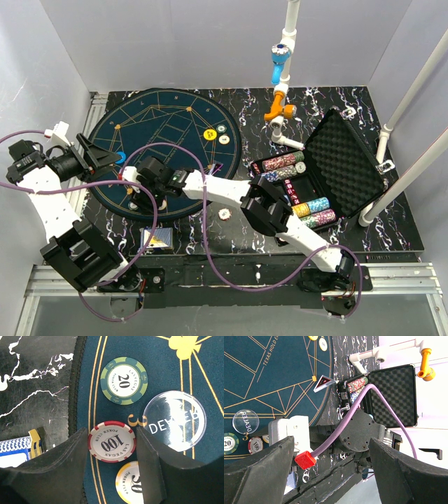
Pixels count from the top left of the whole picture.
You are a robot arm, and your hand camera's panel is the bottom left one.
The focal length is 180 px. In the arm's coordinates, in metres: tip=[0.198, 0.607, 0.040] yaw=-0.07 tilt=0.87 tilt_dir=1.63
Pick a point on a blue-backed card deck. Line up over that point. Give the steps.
Blue-backed card deck: pixel (1, 449)
Where the gripper would land: (112, 430)
Gap right in the picture ≈ -0.102 m
Gap up in the picture ≈ -0.018 m
Picture right, in the arm's axes = (cos(yaw), sin(yaw)) = (cos(-0.07), sin(-0.07)) = (0.998, -0.070)
Picture up, in the arm's axes = (-sin(yaw), cos(yaw)) = (0.070, 0.998)
Move = gap right × picture right + gap up × picture up = -0.102 × (0.998, -0.070) + (-0.018) × (0.070, 0.998) = (-0.103, -0.011) m
New position = tip + move = (0.198, 0.607) + (-0.103, -0.011) = (0.095, 0.596) m
Length of the move = √((-0.103)² + (-0.011)²) = 0.104 m
Lined up before moving (within 0.02 m)? 0.104 ≥ 0.02, so no
